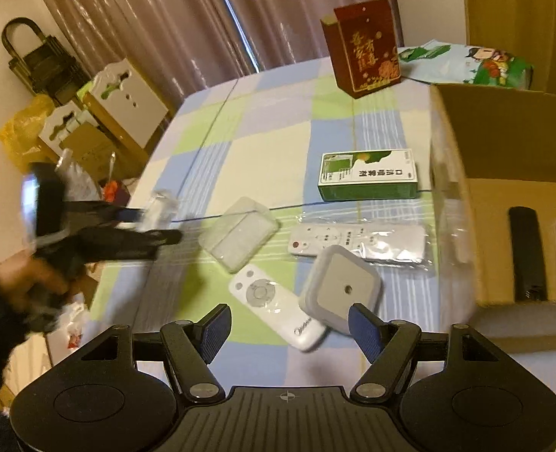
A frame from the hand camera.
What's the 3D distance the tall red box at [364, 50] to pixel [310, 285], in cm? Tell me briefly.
Roughly 38.3 cm in a straight line.
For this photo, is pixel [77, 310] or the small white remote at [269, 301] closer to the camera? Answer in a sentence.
The small white remote at [269, 301] is closer.
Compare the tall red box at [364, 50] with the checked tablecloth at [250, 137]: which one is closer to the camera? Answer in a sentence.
The tall red box is the nearer one.
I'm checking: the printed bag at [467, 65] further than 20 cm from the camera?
yes
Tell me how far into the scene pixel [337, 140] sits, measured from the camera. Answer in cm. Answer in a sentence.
It's roughly 39.5 cm from the lens.
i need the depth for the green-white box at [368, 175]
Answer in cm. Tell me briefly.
30.2 cm, roughly.
